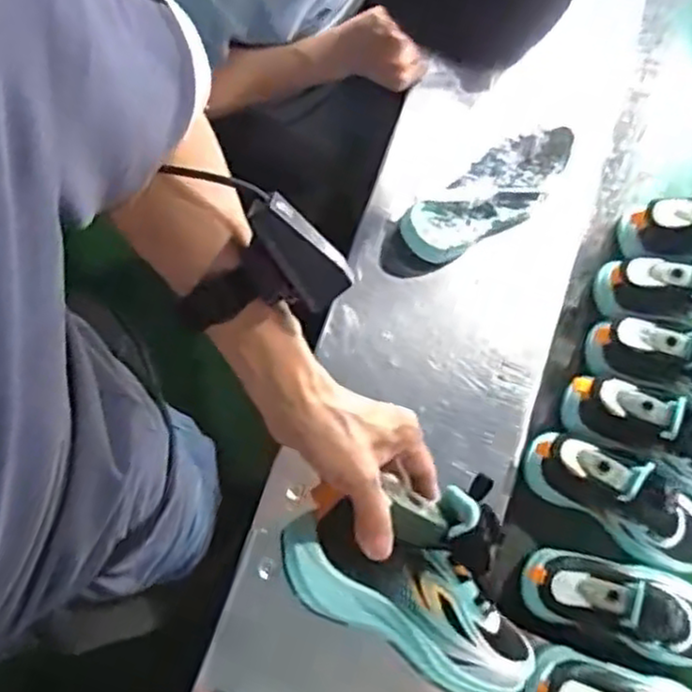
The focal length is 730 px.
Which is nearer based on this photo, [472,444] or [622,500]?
[622,500]

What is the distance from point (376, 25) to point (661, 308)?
0.430 metres

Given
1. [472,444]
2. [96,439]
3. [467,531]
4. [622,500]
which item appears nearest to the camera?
[96,439]

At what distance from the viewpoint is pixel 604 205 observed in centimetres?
87.9

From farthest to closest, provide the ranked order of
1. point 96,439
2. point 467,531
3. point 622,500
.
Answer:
1. point 622,500
2. point 467,531
3. point 96,439

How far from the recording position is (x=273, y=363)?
17.22 inches

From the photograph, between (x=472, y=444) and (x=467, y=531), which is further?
(x=472, y=444)

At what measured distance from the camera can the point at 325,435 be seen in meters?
0.441

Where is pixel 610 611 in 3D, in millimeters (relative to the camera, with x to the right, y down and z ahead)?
(239, 241, 692)

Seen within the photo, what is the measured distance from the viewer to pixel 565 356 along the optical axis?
0.842 meters

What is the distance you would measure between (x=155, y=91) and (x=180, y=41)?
1.37 inches

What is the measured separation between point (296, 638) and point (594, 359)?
425 millimetres

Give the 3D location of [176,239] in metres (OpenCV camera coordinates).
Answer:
(-0.100, -0.062, 0.415)

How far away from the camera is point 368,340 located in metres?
0.799

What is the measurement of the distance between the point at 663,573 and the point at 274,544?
1.311 feet

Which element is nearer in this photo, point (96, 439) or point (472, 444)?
point (96, 439)

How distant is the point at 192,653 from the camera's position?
1.519m

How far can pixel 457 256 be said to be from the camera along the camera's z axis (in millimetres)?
796

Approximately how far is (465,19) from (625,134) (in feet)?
1.257

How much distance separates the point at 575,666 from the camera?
0.683 meters

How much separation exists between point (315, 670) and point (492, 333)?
0.388 m

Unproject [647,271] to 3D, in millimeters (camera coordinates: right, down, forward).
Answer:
(309, -79, 772)

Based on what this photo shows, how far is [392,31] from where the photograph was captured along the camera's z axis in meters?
0.775
